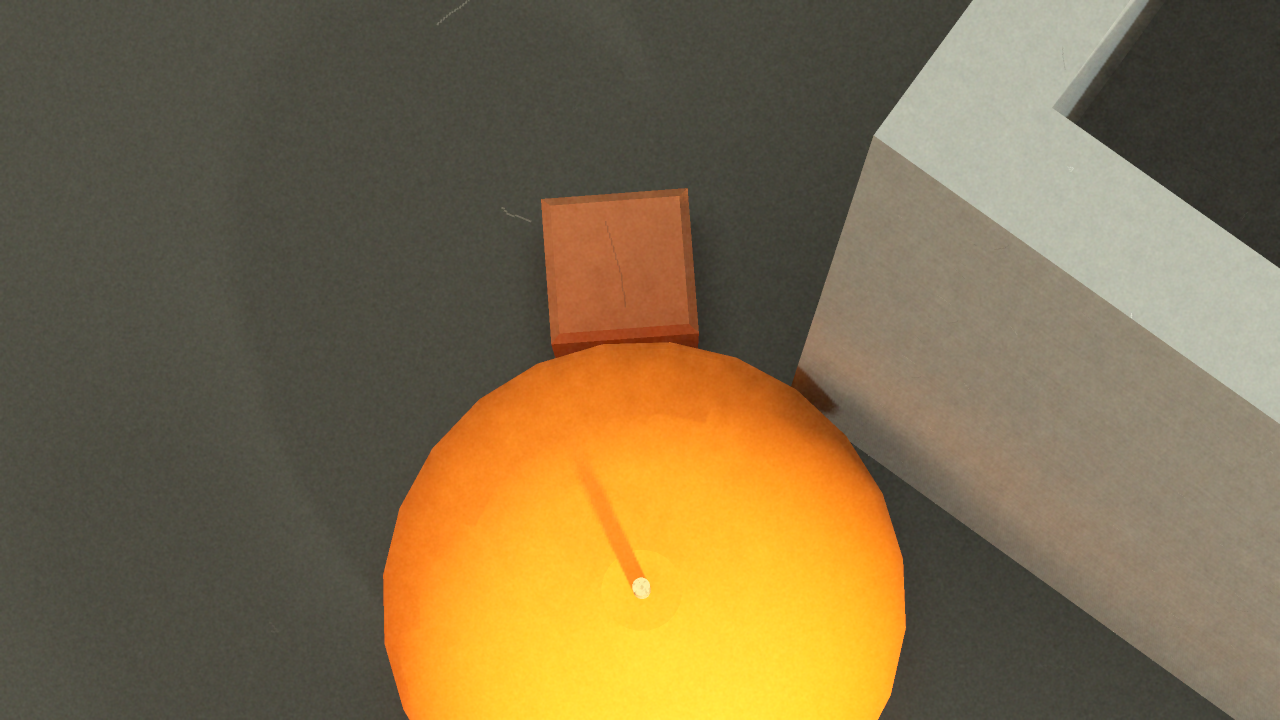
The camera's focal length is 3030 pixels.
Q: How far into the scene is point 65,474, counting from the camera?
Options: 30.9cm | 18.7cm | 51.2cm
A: 51.2cm
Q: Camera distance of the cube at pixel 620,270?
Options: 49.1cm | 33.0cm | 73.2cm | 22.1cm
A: 49.1cm
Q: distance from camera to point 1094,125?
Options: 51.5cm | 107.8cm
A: 51.5cm
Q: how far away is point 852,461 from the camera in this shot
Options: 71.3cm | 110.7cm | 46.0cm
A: 46.0cm
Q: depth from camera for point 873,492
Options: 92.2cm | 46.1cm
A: 46.1cm
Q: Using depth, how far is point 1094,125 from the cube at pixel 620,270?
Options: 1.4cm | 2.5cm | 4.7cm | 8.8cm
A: 8.8cm
